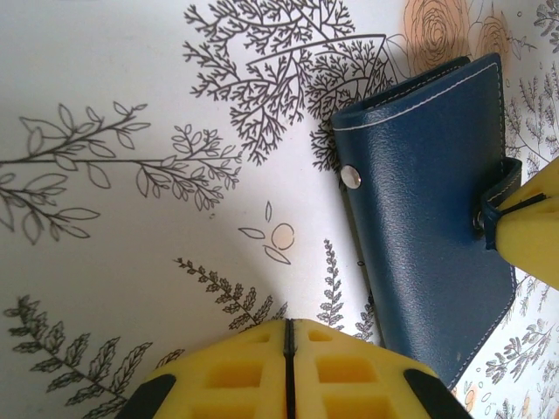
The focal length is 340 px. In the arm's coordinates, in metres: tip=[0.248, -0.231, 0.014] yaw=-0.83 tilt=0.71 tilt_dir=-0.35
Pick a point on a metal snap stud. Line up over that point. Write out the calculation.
Metal snap stud: pixel (350, 178)
Spot straight below the gripper: (285, 332)
Error right in the image ≈ 0.016 m
Error up in the image ≈ 0.042 m
Image right, in the arm's axes = (cos(yaw), sin(yaw)) = (cos(-0.83), sin(-0.83)) = (0.675, -0.738)
Image up, in the arm's axes = (-sin(yaw), cos(yaw)) = (0.738, 0.675)
Move = error right × image right + error up × image up = 0.016 × (0.675, -0.738) + 0.042 × (0.738, 0.675) = (0.042, 0.017) m
Target = tip + move = (0.248, -0.231) + (0.042, 0.017) = (0.290, -0.214) m
Length of the move = √(0.042² + 0.017²) = 0.045 m
Lined up before moving (within 0.02 m)? 0.045 ≥ 0.02, so no
